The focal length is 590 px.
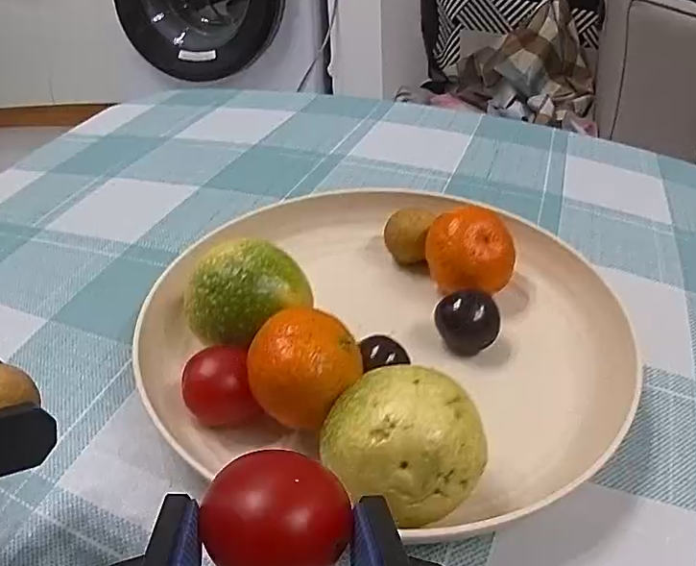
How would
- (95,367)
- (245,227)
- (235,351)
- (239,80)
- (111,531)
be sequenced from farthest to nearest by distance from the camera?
(239,80) → (245,227) → (95,367) → (235,351) → (111,531)

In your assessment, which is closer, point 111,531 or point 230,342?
point 111,531

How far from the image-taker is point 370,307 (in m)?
0.263

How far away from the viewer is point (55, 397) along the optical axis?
0.224 metres

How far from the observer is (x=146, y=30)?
4.537 feet

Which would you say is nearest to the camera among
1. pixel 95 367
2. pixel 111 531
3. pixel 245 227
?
pixel 111 531

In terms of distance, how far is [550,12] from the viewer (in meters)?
1.500

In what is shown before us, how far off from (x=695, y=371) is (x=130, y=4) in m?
1.537

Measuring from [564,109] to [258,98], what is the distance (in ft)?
3.778

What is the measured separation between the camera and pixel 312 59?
1.351 m

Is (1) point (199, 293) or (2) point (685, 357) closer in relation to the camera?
(1) point (199, 293)

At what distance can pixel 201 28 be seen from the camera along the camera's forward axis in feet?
4.714

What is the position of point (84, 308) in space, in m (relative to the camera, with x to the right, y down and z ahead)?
(-0.131, 0.011, 0.274)

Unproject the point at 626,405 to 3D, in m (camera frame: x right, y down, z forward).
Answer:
(0.098, 0.038, 0.185)

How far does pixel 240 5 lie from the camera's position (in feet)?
4.762

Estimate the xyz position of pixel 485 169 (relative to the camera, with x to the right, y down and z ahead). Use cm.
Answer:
(9.5, -7.9, 39.6)

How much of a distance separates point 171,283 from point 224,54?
1260 mm

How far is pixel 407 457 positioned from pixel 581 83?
66.20 inches

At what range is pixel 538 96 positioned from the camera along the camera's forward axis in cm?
150.9

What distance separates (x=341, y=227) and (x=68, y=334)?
5.75 inches

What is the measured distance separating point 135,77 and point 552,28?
121.3cm

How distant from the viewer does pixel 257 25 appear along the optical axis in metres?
1.284

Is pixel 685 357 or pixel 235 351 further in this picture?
pixel 685 357
